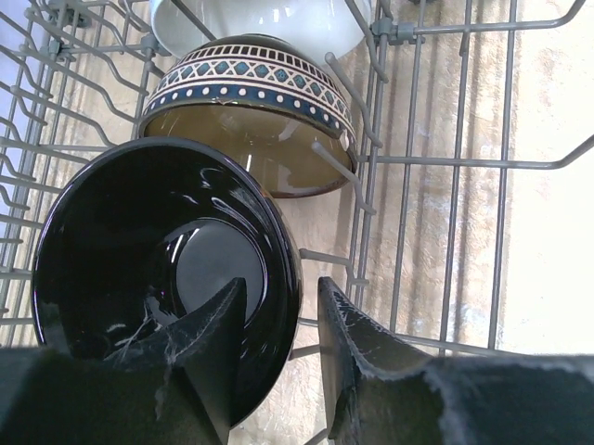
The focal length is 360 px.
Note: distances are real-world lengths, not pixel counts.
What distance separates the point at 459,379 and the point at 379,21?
259 mm

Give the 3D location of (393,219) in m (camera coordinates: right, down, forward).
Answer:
(0.064, -0.004, 0.251)

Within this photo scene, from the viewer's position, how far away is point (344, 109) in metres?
0.164

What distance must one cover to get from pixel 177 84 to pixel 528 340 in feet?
0.799

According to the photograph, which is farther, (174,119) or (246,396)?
(174,119)

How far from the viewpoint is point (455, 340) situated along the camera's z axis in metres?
0.232

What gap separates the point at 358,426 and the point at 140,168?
0.123 m

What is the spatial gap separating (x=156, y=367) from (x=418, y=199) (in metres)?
0.220

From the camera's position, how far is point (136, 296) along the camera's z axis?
163 millimetres

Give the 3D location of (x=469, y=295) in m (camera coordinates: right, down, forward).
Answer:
(0.109, 0.045, 0.234)

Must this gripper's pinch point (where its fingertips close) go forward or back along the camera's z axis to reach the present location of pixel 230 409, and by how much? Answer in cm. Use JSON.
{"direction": "back", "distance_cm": 3.5}

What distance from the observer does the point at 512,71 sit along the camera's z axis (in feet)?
0.808

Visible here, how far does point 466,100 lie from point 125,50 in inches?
11.32

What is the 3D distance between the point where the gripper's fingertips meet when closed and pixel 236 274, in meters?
0.026

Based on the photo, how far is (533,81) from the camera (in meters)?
0.242

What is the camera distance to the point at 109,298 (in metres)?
0.156

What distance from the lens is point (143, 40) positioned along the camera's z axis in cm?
29.9

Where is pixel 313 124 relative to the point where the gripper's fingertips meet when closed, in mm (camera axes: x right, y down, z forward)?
(13, -67, 1)

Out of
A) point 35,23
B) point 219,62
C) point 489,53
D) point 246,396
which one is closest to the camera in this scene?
point 246,396

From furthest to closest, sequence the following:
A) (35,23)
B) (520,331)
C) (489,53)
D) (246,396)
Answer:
(35,23), (489,53), (520,331), (246,396)

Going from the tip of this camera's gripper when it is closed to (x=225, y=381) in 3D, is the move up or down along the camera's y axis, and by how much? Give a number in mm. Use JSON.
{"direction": "down", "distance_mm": 20}

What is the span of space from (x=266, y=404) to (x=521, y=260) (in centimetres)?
20.1

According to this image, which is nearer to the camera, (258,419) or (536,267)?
(536,267)

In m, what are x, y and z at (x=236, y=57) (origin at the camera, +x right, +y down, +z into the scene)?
(-0.027, -0.069, 0.147)

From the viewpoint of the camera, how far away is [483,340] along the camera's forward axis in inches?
9.00

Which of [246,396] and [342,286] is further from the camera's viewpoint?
[342,286]

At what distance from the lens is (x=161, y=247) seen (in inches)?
6.69
